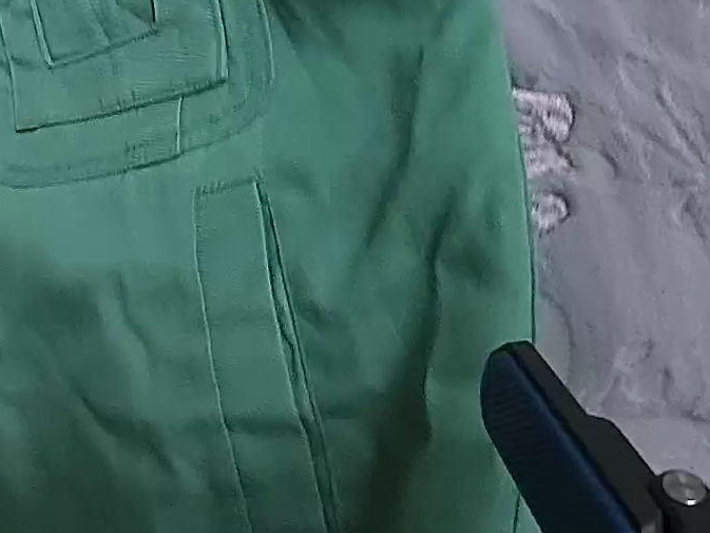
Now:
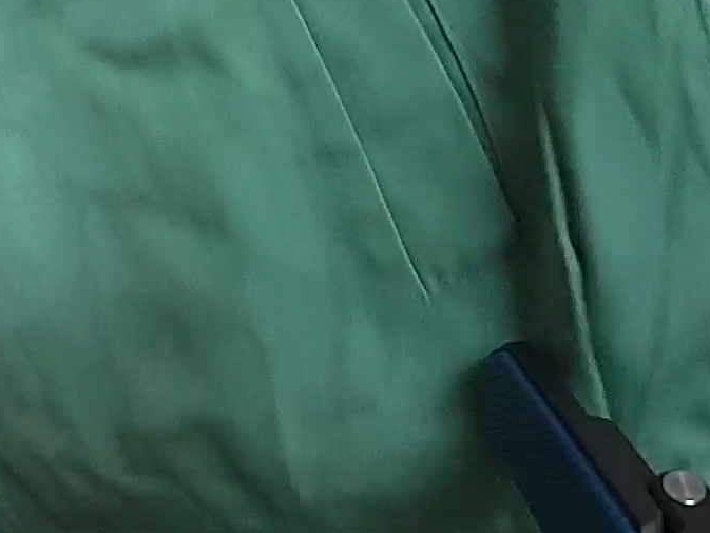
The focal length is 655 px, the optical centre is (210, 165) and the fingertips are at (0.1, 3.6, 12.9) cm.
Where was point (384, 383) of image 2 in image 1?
out of view
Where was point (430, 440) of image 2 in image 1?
out of view
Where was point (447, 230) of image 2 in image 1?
out of view
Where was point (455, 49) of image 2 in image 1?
[335, 502]
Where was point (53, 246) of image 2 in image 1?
[36, 501]
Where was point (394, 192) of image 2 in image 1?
out of view
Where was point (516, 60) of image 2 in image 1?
out of view
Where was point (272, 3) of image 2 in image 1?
[212, 432]
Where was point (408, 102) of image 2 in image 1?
[293, 528]
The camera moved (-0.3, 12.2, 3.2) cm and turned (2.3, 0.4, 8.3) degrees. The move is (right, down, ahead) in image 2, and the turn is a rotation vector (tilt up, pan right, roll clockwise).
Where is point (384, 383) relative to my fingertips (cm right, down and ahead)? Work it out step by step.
In image 1: out of view, so can't triangulate
Depth: about 12.7 cm
Right of the camera: about 3.6 cm
Down from the camera: about 4.5 cm
From the fingertips = (right, down, depth) - fingertips = (3.6, 4.5, 12.7) - (0.1, 3.6, 12.9) = (3.5, 0.9, -0.2) cm
Would closing now pinch that exact spot? maybe
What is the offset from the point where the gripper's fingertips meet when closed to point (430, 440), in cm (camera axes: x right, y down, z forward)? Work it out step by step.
In image 1: out of view, so can't triangulate
Depth: about 12.0 cm
Right of the camera: about 4.5 cm
Down from the camera: about 5.6 cm
From the fingertips = (right, down, depth) - fingertips = (4.5, 5.6, 12.0) - (0.1, 3.6, 12.9) = (4.4, 2.0, -0.9) cm
Would closing now pinch that exact spot? maybe
